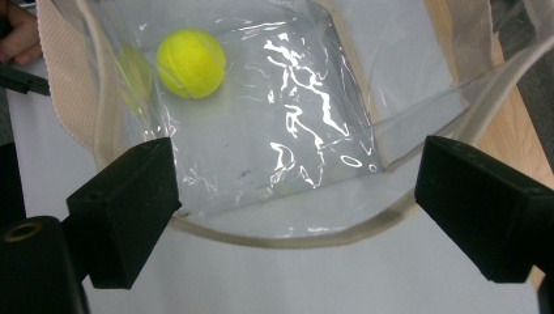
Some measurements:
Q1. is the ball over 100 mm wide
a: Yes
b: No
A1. b

